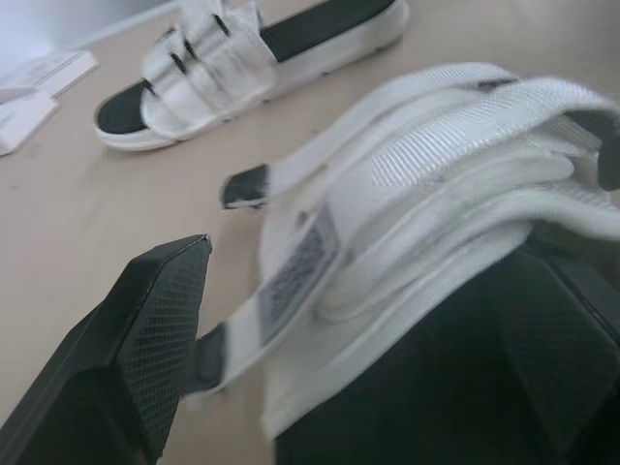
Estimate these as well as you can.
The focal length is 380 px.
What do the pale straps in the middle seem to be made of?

Woven fabric webbing

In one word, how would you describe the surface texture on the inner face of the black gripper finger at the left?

Ridged

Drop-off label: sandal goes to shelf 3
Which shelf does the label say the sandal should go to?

Shelf 3

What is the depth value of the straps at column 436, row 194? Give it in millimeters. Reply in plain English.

Maybe 78 mm.

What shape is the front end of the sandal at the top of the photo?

The sandal's front end is rounded.

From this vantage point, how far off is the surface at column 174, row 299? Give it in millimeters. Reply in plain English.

Its depth is about 77 mm.

